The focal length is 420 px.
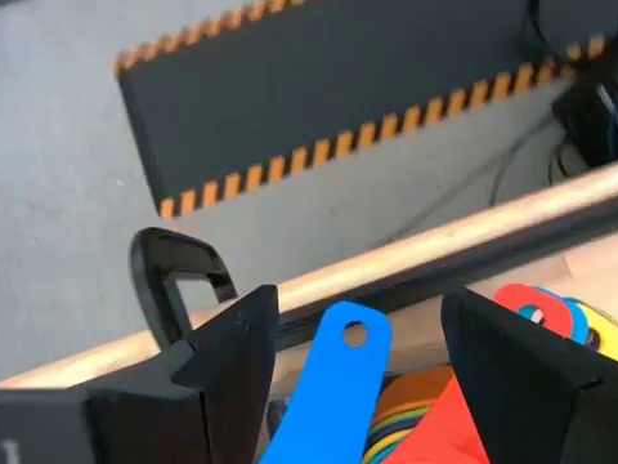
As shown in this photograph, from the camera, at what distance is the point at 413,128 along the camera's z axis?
1.09 metres

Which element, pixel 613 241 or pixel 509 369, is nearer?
pixel 509 369

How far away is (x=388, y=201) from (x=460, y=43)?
465 millimetres

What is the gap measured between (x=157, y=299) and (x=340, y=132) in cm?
95.0

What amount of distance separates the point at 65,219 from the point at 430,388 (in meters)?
1.26

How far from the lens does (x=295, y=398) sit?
166mm

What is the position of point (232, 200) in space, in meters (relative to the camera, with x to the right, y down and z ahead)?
(-0.205, -0.084, 1.132)

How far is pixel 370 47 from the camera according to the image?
1.12 m

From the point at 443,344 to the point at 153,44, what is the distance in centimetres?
124.0

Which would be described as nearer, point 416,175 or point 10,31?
point 416,175

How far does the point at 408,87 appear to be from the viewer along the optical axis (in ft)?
3.59

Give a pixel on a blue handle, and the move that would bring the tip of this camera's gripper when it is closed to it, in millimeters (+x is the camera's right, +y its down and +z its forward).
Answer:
[336, 374], offset (-4, 36, 55)

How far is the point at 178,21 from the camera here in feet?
3.93

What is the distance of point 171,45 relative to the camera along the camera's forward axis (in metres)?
1.19

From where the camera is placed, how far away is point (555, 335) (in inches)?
2.86

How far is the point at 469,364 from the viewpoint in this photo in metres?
0.09

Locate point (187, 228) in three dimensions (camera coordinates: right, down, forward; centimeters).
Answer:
(-32.7, -0.8, 114.0)

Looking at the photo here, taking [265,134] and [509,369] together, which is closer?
[509,369]
